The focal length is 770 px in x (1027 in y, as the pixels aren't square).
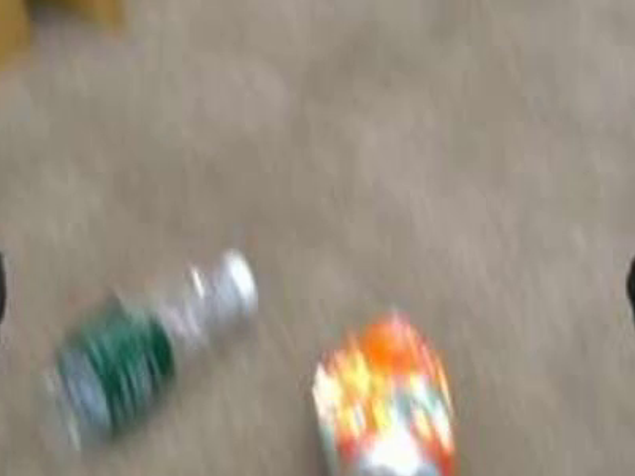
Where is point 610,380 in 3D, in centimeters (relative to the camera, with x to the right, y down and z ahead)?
(21.0, 7.8, 57.2)

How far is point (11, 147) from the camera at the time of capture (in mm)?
729

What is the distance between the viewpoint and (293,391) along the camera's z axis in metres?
0.547

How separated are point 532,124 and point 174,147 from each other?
357 mm

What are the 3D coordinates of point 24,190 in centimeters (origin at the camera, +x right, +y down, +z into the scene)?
(-26.7, -3.3, 68.4)

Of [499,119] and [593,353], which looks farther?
[499,119]

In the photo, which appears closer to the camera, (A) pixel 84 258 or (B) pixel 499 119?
(A) pixel 84 258

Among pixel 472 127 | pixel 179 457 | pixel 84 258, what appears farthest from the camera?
pixel 472 127

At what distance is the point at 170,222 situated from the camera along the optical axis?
0.663 meters

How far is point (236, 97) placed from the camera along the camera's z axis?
2.635 feet

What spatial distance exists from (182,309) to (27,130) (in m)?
0.316

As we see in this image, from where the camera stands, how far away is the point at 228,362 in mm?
561

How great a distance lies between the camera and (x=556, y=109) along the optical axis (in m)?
0.815

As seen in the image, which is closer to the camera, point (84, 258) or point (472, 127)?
point (84, 258)

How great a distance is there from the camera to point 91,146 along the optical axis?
735mm

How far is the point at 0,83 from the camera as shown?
0.805m

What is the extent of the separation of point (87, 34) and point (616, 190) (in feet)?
1.905

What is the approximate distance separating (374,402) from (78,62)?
1.725ft

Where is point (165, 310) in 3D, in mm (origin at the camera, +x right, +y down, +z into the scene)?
(-105, 37, 520)

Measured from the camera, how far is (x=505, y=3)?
97.6 cm

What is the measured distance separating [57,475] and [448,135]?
45.5 cm

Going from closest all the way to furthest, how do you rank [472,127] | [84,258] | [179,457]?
[179,457] < [84,258] < [472,127]

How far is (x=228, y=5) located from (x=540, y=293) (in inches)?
19.55
